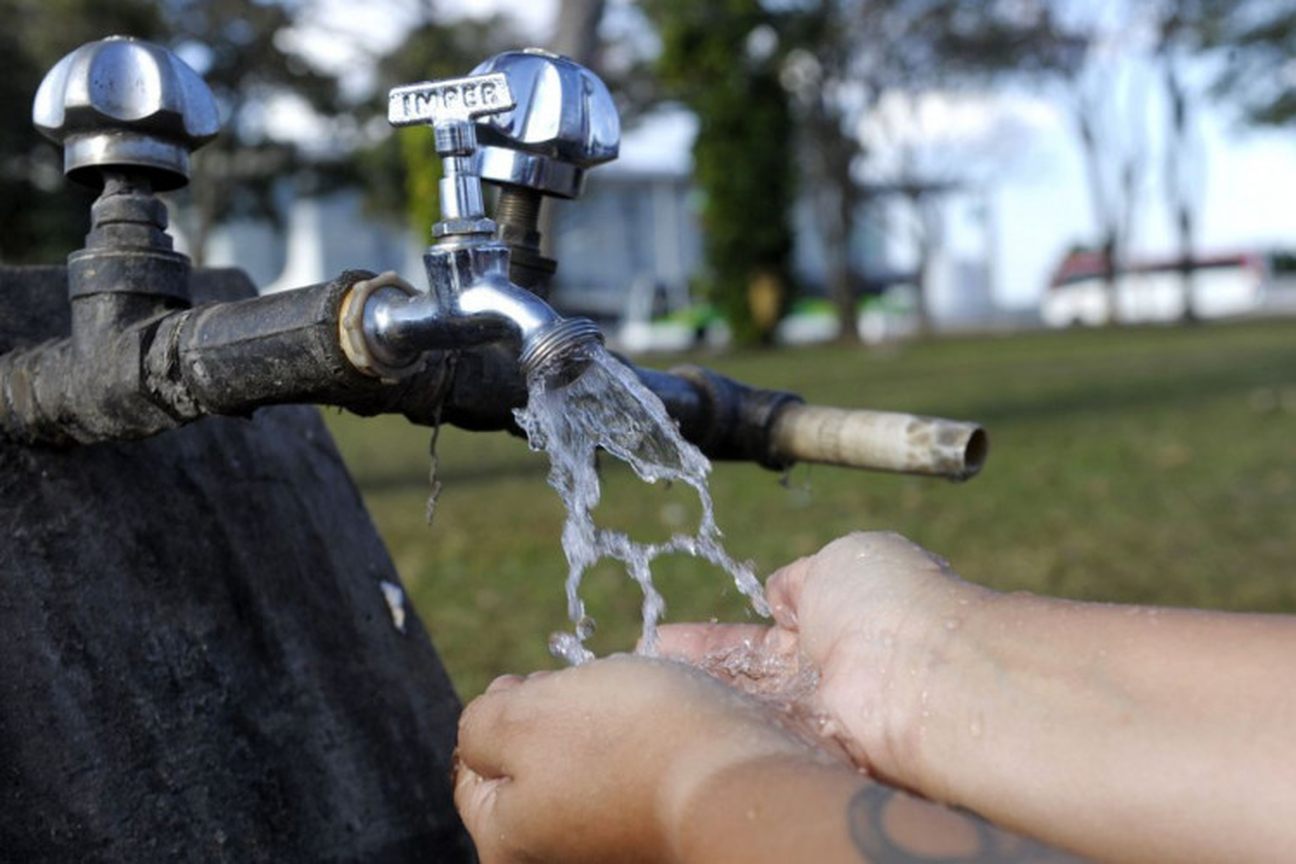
Judge whether the chrome faucet cap at [125, 111] lies more than 10 inches away from the camera. Write 1 for yes and 0 for no. Answer: 1
Please report the distance between the lens and the chrome faucet. I need it in inches. Answer: 26.8 inches.
Could you estimate how far the rusty metal pipe at [880, 441] is from the camera (inches)? Answer: 33.3 inches.
What's the camera depth reading for point [329, 643] (inches)? Answer: 33.4 inches.
In three-dimensional space, how far apart are point [121, 520] and the rusty metal pipe at [880, 441] (inches)? Answer: 11.1 inches.
So how far is the chrome faucet at [463, 254] from the chrome faucet cap at [125, 111] (inches)? Answer: 5.8 inches.
Depth reading at point [861, 688] (inches)? Answer: 27.0 inches.
is the camera less than 20 inches away from point [121, 520]
Write 1 for yes and 0 for no. Answer: 0
